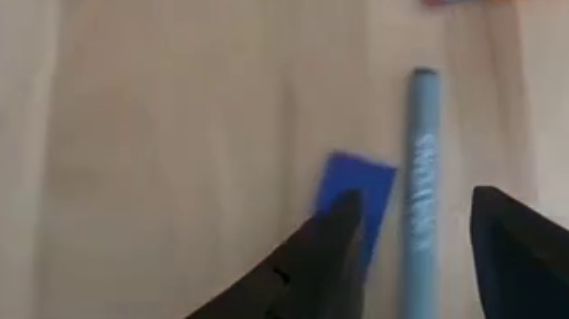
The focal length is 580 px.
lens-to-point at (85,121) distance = 17.4 centimeters.
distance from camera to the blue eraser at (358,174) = 16.2 centimeters.
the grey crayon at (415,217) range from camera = 15.9 centimeters.
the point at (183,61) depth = 17.5 centimeters.
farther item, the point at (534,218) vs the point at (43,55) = The point at (43,55).
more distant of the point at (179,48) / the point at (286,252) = The point at (179,48).
